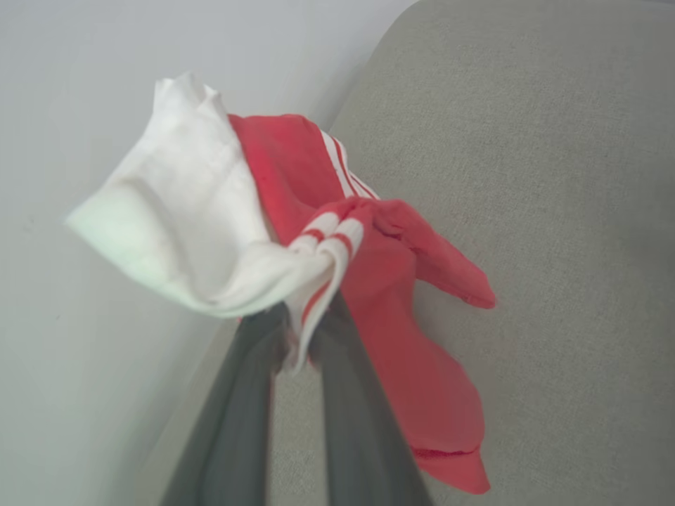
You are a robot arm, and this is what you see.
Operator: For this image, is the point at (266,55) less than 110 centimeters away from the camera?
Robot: Yes
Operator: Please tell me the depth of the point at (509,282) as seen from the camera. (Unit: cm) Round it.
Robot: Somewhere near 39 centimeters.
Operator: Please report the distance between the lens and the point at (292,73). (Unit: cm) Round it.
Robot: Somewhere near 55 centimeters.
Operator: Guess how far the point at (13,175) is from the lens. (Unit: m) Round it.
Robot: Roughly 0.32 meters from the viewpoint.
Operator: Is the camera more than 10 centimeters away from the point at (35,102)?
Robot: Yes
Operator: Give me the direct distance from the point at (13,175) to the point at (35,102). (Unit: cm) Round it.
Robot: approx 8 centimeters
